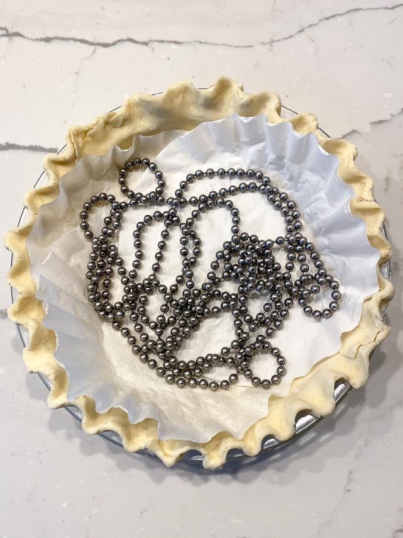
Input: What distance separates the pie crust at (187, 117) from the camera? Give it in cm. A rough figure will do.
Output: The camera is 59 centimetres from the pie crust at (187, 117).
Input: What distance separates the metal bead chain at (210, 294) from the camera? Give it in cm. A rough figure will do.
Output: The camera is 60 centimetres from the metal bead chain at (210, 294).
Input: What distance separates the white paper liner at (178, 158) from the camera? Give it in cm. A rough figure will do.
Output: The camera is 61 centimetres from the white paper liner at (178, 158).
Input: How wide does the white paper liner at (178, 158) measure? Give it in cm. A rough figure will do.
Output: 22 centimetres or so.
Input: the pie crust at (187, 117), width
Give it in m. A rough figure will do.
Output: My estimate is 0.25 metres.
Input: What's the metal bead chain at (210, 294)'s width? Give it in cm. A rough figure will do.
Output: Around 17 centimetres, I'd say.
